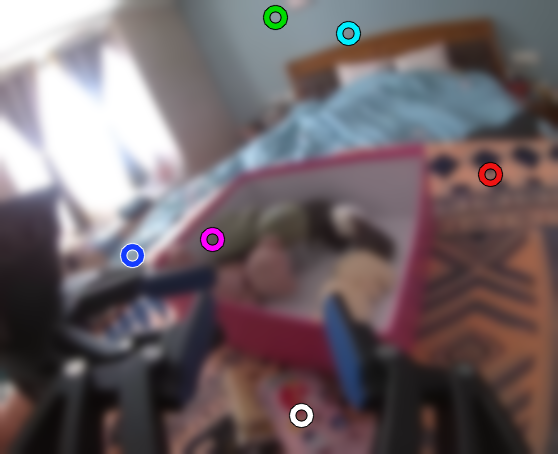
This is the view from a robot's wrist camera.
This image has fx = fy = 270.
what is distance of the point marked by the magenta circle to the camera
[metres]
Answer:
Approx. 0.39 meters
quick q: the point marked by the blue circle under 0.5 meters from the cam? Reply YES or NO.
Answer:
NO
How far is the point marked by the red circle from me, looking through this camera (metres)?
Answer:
Approx. 0.33 meters
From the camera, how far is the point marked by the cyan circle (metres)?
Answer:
Approx. 1.74 meters
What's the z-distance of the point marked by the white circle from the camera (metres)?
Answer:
Approx. 0.16 meters
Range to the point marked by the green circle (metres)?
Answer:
Approx. 1.93 meters
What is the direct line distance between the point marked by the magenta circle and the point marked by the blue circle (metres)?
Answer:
Approx. 0.81 meters
